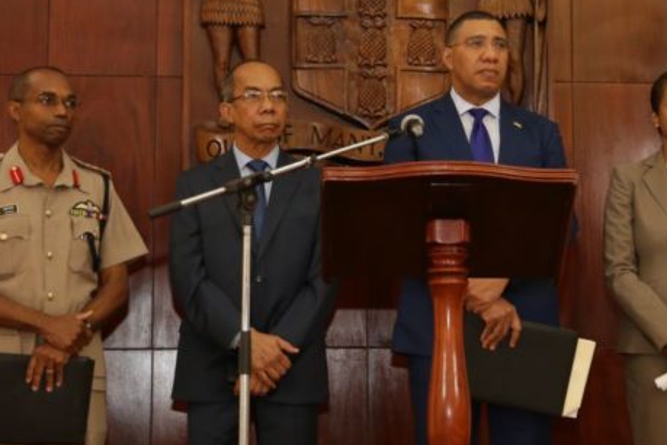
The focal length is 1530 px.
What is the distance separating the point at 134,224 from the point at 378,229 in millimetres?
2284

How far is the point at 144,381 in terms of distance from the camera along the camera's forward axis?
5.62 meters

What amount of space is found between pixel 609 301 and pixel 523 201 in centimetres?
239

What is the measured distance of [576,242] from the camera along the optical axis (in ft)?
18.6

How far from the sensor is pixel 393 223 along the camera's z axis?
3.43 m

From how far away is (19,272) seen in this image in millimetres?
5074

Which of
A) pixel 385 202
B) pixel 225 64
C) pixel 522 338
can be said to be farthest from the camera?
pixel 225 64

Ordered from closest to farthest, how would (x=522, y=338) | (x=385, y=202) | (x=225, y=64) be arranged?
1. (x=385, y=202)
2. (x=522, y=338)
3. (x=225, y=64)

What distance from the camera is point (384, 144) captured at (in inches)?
221

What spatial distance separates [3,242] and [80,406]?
0.59m

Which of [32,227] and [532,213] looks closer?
[532,213]

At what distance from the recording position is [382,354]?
18.5 ft

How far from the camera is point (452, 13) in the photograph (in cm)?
577

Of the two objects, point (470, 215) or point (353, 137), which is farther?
point (353, 137)

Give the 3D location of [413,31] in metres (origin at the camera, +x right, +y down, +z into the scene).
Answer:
(0.30, -0.72, 5.73)

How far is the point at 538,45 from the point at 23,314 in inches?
83.6

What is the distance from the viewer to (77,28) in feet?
18.8

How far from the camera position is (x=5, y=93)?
18.7 feet

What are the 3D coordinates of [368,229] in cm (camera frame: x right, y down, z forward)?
(8, 1, 346)

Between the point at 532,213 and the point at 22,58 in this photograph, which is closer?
the point at 532,213

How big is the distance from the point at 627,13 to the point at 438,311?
2777 mm

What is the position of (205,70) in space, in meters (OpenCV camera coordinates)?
(-0.47, -0.56, 5.67)

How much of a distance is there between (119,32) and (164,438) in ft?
4.89
